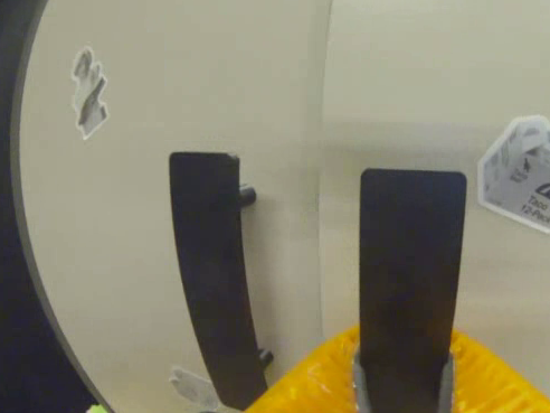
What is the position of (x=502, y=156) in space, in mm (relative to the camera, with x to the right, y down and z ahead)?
(84, -22, 113)

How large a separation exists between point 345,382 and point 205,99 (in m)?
0.142

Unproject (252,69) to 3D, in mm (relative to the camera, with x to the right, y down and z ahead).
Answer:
(-14, -67, 149)

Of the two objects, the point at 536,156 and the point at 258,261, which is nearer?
the point at 536,156

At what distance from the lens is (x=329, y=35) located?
129 millimetres

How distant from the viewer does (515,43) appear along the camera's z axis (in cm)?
10.1

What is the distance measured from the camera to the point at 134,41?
0.170m

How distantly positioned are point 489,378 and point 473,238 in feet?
0.210

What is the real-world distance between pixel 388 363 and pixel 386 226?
5.4 centimetres

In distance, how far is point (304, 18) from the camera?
0.440ft

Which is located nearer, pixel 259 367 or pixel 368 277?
pixel 368 277

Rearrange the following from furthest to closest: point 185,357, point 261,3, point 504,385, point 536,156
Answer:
point 185,357 > point 261,3 > point 536,156 > point 504,385

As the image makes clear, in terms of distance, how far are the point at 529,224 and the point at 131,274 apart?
0.697 ft

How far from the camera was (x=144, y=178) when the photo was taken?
0.181 m

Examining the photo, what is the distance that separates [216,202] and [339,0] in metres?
0.103

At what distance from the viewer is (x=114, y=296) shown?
218 millimetres

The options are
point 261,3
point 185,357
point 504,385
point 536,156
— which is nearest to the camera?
point 504,385

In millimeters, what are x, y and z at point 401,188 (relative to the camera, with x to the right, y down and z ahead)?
(35, -6, 94)

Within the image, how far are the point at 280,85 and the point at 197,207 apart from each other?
66 mm

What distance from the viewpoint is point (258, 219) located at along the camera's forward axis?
0.526ft

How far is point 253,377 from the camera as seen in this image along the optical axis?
149mm

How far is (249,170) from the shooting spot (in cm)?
15.7

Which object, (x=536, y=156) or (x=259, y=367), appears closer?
(x=536, y=156)
